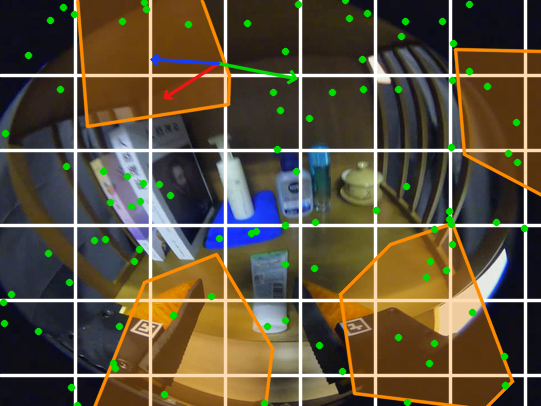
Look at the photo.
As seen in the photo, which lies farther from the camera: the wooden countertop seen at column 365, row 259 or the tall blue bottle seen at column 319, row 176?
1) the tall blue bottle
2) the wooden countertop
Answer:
1)
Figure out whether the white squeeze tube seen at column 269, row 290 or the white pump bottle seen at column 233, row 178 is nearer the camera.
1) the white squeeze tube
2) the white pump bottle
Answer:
1)
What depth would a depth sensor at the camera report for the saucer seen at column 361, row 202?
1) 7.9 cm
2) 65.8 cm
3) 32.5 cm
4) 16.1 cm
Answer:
3)
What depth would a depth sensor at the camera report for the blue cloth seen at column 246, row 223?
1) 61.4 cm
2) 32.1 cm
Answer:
2)
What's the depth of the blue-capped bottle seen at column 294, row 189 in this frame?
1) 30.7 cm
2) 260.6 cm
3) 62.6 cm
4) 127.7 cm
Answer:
1)
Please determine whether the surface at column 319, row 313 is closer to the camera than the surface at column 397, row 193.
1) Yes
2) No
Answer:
1)
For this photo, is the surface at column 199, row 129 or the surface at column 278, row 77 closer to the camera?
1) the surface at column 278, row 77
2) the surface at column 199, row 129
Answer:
1)
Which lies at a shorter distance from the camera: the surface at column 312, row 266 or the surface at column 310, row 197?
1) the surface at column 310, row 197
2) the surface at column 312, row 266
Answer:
2)
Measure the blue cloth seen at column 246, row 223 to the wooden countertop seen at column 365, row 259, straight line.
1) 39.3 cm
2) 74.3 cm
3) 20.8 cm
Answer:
3)
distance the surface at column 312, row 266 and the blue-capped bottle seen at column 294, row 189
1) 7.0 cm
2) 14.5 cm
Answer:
2)
